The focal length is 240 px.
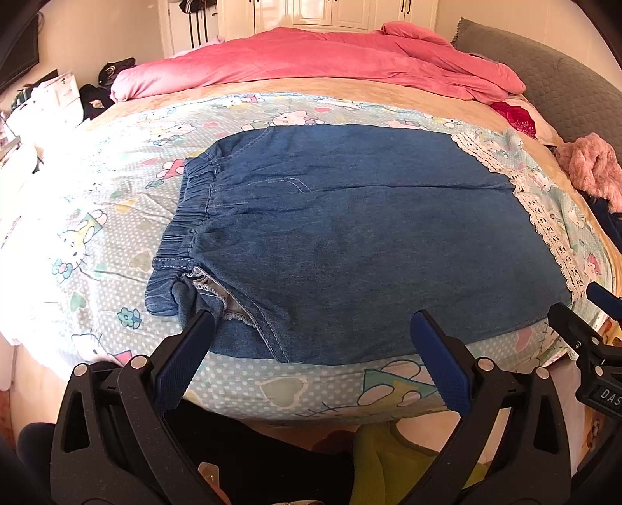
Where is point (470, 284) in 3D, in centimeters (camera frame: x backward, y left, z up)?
(-17.4, -14.0, -3.2)

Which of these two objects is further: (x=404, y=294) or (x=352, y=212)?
(x=352, y=212)

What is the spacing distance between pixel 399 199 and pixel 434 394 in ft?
0.62

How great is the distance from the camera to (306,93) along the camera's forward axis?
484mm

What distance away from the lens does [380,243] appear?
7.77 inches

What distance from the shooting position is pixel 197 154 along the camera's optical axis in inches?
12.10

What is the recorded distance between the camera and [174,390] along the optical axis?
0.212 feet

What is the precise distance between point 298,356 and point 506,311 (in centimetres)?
18.8

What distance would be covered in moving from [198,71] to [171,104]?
19.3cm

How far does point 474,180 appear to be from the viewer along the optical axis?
27.1cm

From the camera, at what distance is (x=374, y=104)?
43.3 centimetres

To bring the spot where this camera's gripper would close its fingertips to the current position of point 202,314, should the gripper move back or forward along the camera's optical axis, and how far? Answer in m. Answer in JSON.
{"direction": "back", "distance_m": 0.031}

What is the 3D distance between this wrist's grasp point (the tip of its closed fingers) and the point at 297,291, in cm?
3.5

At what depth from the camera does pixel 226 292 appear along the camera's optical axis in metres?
0.15

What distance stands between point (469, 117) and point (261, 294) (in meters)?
0.77

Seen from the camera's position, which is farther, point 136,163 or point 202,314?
point 136,163

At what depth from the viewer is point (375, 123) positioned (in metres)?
0.39

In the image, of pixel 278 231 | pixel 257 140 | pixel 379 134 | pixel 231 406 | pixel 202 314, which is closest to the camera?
pixel 202 314

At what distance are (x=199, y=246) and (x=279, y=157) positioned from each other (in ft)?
0.49

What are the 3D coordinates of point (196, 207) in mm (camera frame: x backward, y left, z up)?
(-208, 109, 39)

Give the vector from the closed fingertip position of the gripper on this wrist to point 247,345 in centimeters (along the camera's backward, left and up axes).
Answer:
(-1.1, 4.1, -2.9)

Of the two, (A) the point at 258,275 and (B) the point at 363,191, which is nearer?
(A) the point at 258,275

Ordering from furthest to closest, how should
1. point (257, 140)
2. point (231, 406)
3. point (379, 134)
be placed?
point (379, 134) > point (257, 140) > point (231, 406)

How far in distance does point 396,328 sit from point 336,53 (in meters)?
0.83

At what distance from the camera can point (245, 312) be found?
147mm

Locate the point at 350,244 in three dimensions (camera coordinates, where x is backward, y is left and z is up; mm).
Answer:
(-195, -33, 2)

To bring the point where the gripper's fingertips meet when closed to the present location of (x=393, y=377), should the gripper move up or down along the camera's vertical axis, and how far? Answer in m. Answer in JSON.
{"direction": "down", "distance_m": 0.062}
